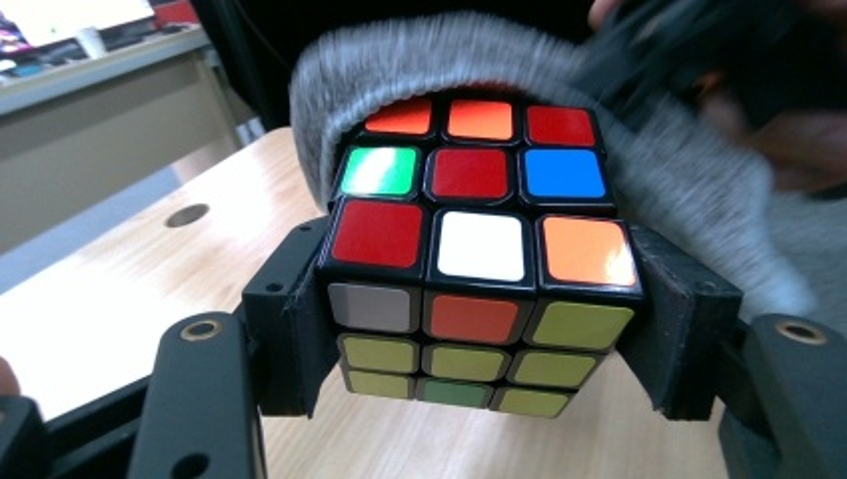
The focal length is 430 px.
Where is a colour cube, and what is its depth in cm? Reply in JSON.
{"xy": [480, 282], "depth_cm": 8.0}
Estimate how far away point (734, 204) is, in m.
0.13
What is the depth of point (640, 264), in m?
0.08
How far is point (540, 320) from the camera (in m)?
0.08
